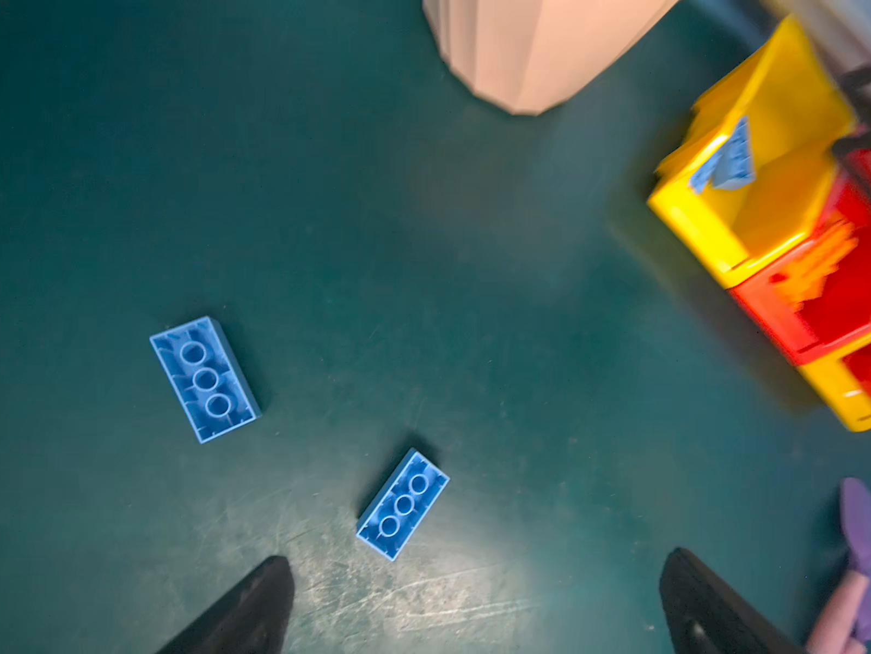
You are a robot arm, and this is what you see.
### Would you disagree or agree that, from the camera's view, the blue brick at column 191, row 348 is not on the gripper's left?
a) disagree
b) agree
a) disagree

### Where should a highlight box go to cover the yellow bin at column 739, row 228, left or right?
a) left
b) right
b) right

